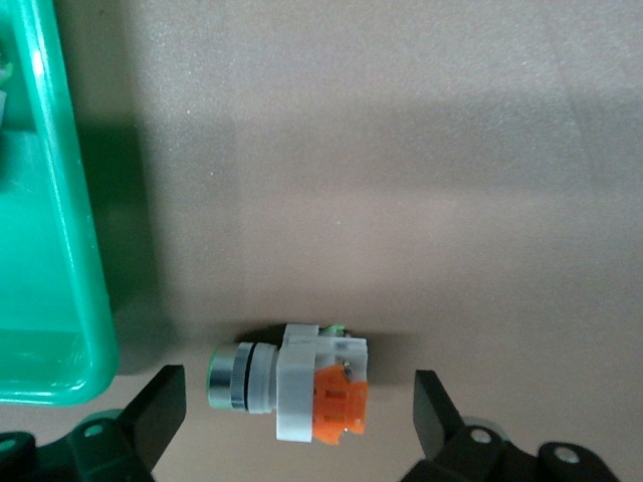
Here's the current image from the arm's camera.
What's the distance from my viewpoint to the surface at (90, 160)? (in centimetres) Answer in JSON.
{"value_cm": 14.5}
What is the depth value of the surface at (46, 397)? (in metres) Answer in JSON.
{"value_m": 0.150}
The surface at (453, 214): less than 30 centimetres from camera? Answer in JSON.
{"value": true}
